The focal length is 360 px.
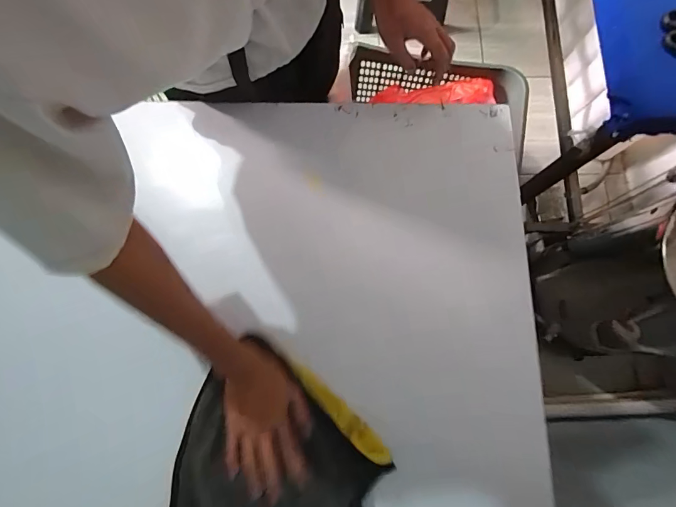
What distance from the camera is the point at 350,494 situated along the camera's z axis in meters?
0.413

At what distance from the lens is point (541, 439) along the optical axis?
1.519 feet

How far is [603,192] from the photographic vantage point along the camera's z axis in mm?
1343

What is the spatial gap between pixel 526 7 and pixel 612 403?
147.9 centimetres

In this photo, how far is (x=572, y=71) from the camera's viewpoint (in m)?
1.325

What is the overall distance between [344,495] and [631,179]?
4.730 feet

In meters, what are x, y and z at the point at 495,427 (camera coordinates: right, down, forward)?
(0.213, 0.238, 0.482)

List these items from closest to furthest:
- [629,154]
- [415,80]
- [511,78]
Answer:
1. [511,78]
2. [415,80]
3. [629,154]

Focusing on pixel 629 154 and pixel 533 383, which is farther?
pixel 629 154

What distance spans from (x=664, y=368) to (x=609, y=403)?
0.828 feet

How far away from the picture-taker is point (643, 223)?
0.730 metres

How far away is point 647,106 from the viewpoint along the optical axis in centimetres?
55.3

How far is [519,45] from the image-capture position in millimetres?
1473

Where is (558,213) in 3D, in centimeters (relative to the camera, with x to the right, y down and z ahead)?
(71.6, -12.5, 118.6)

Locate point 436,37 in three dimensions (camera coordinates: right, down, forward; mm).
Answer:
(135, -293, 509)

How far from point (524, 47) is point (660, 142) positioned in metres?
0.623

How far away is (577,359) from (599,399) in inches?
5.04

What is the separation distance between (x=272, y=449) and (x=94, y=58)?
42.9cm

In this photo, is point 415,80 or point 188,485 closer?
point 188,485

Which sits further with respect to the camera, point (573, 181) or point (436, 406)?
point (573, 181)

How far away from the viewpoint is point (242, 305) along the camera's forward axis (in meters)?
0.491

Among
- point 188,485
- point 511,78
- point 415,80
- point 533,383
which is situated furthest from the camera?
point 415,80

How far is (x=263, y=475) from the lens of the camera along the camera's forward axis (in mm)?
433
